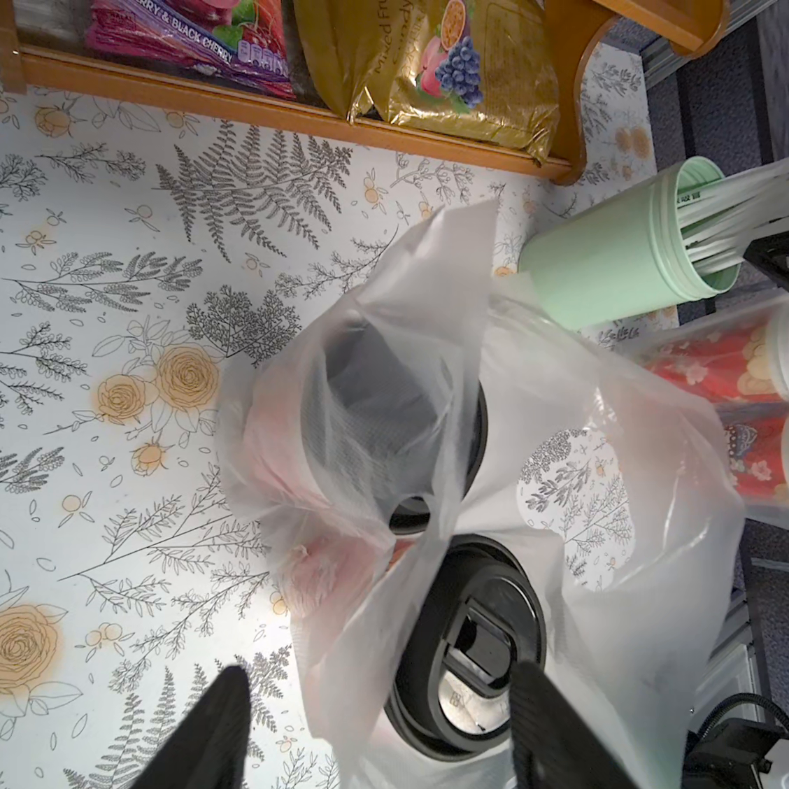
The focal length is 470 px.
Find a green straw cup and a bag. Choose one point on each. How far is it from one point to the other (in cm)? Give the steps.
Green straw cup: pixel (606, 266), depth ≈ 40.3 cm
Bag: pixel (448, 65), depth ≈ 38.2 cm
Offset across the image ≈ 20.2 cm
Depth offset = 40.3 − 38.2 = 2.1 cm
Distance = √(offset across the image² + depth offset²) = √(20.2² + 2.1²) = 20.3 cm
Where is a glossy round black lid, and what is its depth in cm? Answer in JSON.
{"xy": [480, 619], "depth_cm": 19.6}
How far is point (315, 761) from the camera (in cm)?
34.4
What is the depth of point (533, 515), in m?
0.47
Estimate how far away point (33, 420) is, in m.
0.27
